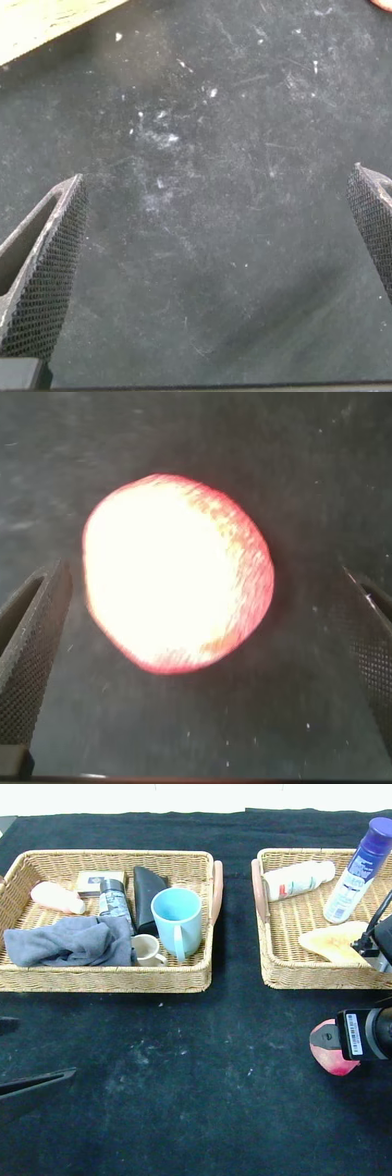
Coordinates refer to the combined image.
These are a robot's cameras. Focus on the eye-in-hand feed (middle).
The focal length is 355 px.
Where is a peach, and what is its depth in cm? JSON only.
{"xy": [177, 571], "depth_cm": 10.2}
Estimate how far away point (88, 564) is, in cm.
12.1
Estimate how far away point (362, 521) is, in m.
0.154
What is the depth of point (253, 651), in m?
0.183
